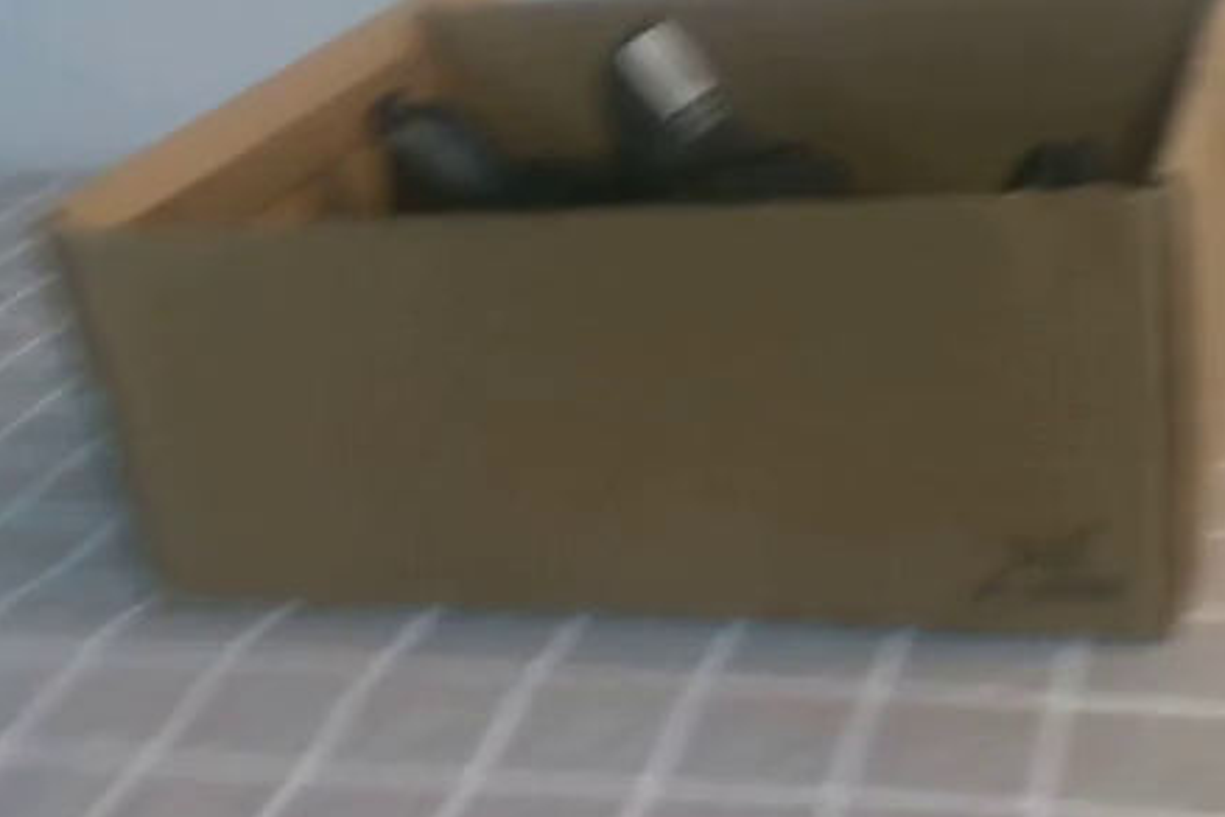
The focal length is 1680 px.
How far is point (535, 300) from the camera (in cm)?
43.7
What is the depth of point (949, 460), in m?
0.426
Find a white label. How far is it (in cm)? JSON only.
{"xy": [661, 62], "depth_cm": 56.2}
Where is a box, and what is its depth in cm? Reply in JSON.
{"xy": [921, 401], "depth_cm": 42.0}
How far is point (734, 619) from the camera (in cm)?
46.8
